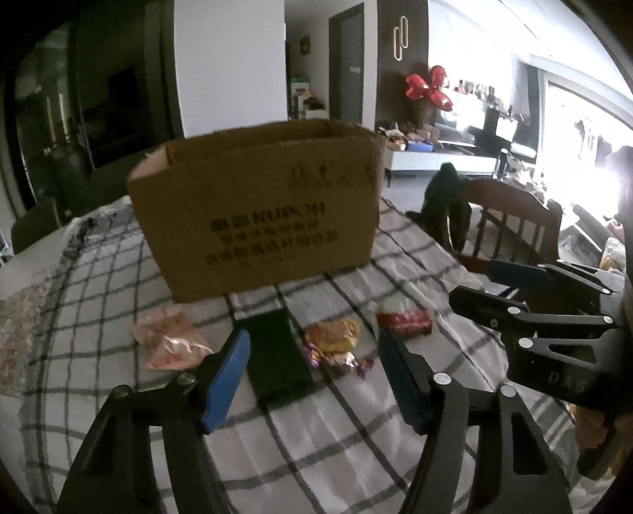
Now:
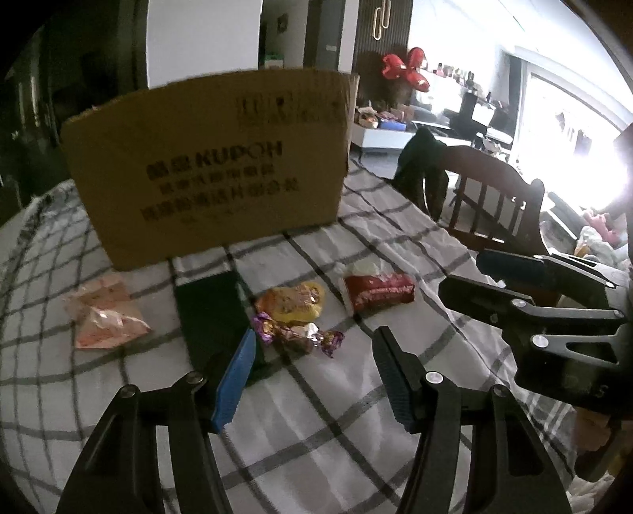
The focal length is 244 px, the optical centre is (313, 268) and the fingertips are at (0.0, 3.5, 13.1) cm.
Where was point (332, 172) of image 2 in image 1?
[366, 225]
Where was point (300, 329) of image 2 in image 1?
[340, 357]
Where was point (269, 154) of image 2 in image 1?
[314, 213]
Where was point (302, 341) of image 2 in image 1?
[341, 366]
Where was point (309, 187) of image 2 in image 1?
[347, 237]
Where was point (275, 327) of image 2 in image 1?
[321, 355]
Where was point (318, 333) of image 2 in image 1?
[354, 360]
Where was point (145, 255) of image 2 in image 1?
[205, 291]
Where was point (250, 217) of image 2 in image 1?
[297, 262]
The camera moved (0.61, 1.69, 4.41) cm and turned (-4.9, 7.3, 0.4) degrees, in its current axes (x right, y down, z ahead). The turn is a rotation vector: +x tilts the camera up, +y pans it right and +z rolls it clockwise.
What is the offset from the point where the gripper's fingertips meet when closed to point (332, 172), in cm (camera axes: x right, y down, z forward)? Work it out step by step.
Same point in image 1: (366, 225)
Lens distortion: too large to triangulate
Depth ≈ 19.9 cm
Right of the camera ≈ 1.7 cm
Down from the camera ≈ -8.3 cm
From the fingertips = (right, down, depth) - fingertips = (1.7, -8.3, 19.9) - (0.0, 3.5, 13.1) = (1.7, -11.8, 6.8) cm
If I closed now, would that point be between the fingertips? no
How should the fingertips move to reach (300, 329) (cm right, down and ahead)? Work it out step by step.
Same point in image 1: (340, 357)
Lens distortion: small
With the camera's turn undone = (340, 357) rotated by (4.9, -7.3, -0.4) degrees = (309, 333)
Parallax in x = 309 - 300 = 9 px, too small to triangulate
Depth ≈ 14.6 cm
Right of the camera = (x - centre x) × depth / focal length = (300 - 313) × 14.6 / 244 = -0.8 cm
Down from the camera = (y - centre y) × depth / focal length = (329 - 268) × 14.6 / 244 = 3.6 cm
From the fingertips = (right, down, depth) - fingertips = (-0.8, 3.6, 14.6) - (0.0, 3.5, 13.1) = (-0.8, 0.1, 1.5) cm
If I closed now, would that point be between the fingertips? maybe
